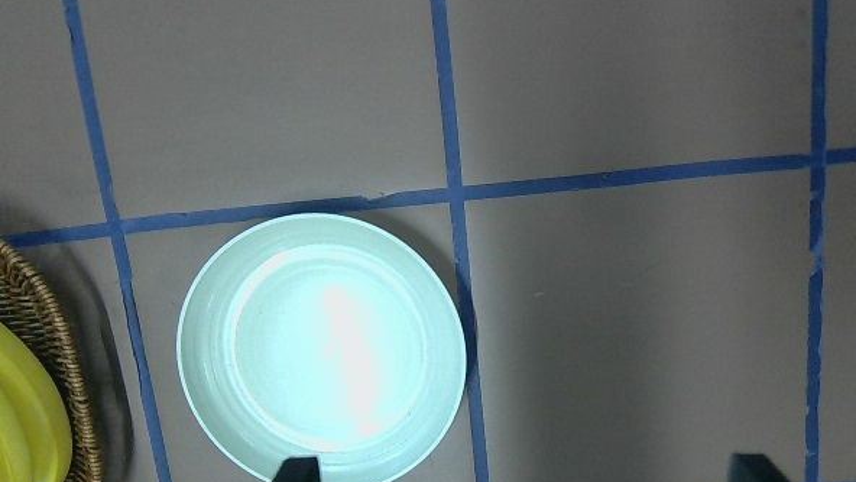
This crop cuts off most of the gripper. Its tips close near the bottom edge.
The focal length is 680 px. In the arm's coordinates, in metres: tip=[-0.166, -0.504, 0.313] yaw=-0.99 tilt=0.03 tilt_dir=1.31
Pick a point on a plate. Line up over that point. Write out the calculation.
Plate: pixel (323, 349)
Going straight down, the gripper lands at: (509, 284)
Gap right in the image ≈ -0.129 m
Gap up in the image ≈ -0.044 m
Image right, in the arm's axes = (cos(yaw), sin(yaw)) = (cos(-0.99), sin(-0.99)) = (0.549, -0.836)
Image up, in the arm's axes = (-sin(yaw), cos(yaw)) = (0.836, 0.549)
Move = gap right · image right + gap up · image up = -0.129 · (0.549, -0.836) + (-0.044) · (0.836, 0.549) = (-0.108, 0.084) m
Goal = tip + move = (-0.166, -0.504) + (-0.108, 0.084) = (-0.274, -0.420) m
Length of the move = √((-0.108)² + 0.084²) = 0.137 m
Lined up to begin with (within 0.02 m)? 0.137 ≥ 0.02, so no
